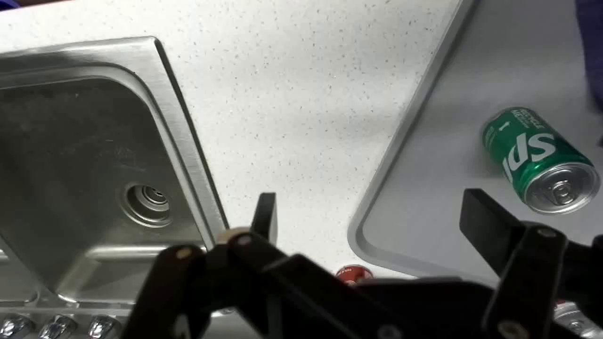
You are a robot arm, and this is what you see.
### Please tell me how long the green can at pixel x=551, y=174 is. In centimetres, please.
11.1 cm

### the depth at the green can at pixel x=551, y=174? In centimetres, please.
27.2 cm

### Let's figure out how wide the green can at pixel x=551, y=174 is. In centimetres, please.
5.9 cm

